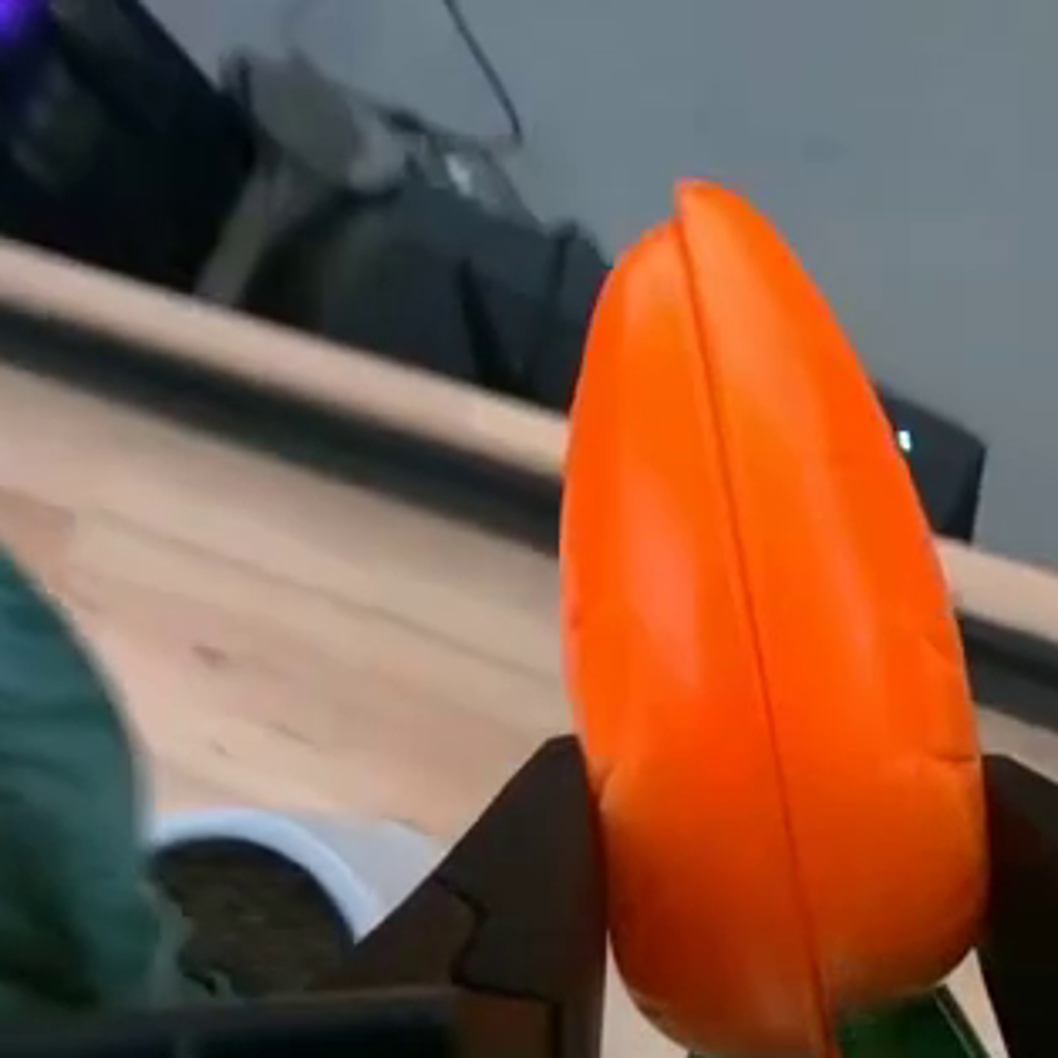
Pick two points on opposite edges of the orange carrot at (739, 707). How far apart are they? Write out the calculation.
True size ≈ 3.3 cm
Edge pixels: (576, 729), (964, 679)
Size in pixels = sqrt((964 - 576)^2 + (729 - 679)^2) = 391 px
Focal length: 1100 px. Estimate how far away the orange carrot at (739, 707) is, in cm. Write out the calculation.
Depth = focal length * true size / size in pixels = 1100 * 3.3 / 391 = 9.3 cm
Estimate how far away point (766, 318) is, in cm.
9.5
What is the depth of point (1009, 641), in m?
0.29
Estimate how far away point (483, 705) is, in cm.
32.7
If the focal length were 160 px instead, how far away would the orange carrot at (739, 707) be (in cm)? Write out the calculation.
Depth = focal length * true size / size in pixels = 160 * 3.3 / 391 = 1.4 cm
